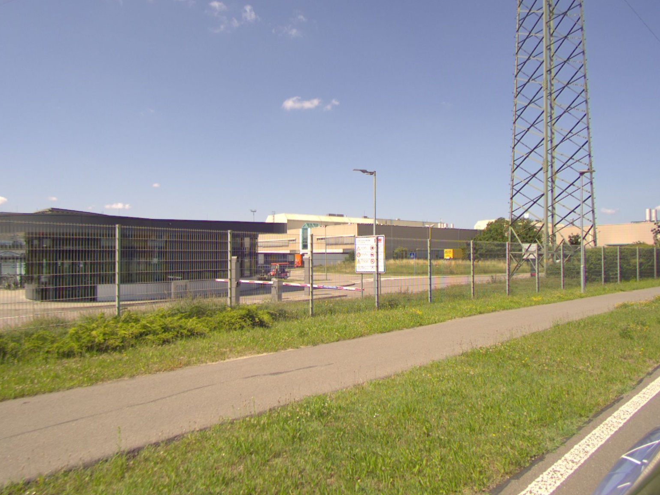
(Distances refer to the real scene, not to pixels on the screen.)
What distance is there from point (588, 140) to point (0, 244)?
34097 mm

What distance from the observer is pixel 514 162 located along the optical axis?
3269 cm

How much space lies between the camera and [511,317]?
10852mm

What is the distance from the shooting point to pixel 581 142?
1182 inches

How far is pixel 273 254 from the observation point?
10.0 meters

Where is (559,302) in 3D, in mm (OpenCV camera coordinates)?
(7430, 1733, 14659)

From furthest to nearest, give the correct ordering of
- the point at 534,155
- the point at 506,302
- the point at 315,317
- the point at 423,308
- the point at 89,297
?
the point at 534,155
the point at 89,297
the point at 506,302
the point at 423,308
the point at 315,317

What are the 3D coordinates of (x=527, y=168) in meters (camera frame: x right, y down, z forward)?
(14.54, -5.67, 33.03)

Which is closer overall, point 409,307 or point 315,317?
point 315,317

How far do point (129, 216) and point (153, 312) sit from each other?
16.3 metres

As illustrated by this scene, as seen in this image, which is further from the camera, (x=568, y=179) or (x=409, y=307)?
(x=568, y=179)

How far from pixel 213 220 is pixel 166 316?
61.8 ft

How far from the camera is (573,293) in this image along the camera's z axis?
57.1ft

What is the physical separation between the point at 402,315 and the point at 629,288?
16.3 metres

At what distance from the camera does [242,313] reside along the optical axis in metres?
8.65

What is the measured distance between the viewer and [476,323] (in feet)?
32.4

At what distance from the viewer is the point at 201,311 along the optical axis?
849cm

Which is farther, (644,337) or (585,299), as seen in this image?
(585,299)

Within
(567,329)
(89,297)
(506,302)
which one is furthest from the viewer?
(89,297)

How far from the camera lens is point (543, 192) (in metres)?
33.4

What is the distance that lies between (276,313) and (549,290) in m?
13.5

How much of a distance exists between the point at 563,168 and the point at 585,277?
32.6ft

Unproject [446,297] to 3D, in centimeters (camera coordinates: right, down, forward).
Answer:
(391, 165, 1491)
